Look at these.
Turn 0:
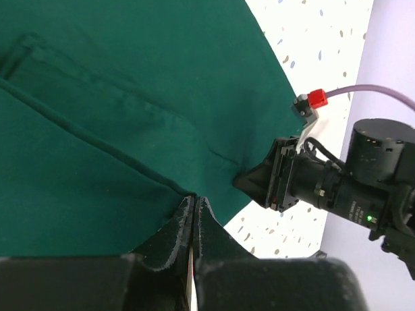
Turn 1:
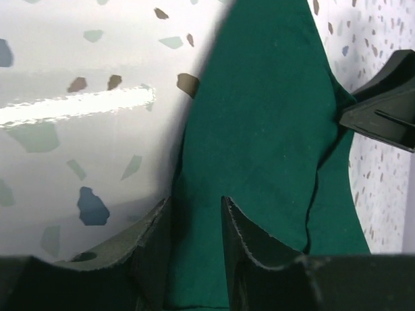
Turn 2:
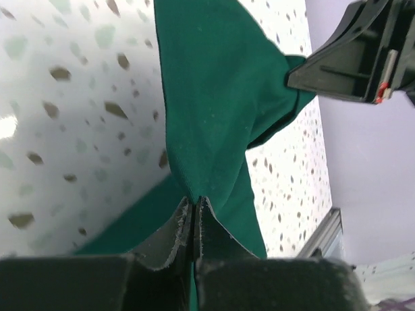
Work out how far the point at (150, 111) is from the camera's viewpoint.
The depth is 0.345 m.
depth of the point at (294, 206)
Its depth is about 0.644 m.
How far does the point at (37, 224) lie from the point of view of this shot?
Maybe 0.253 m.
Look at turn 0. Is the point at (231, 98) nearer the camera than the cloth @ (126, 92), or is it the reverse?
That would be the cloth @ (126, 92).
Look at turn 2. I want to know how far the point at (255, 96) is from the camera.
0.230 m.
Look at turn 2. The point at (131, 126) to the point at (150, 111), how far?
0.035 m
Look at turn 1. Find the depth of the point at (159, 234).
Approximately 0.096 m.
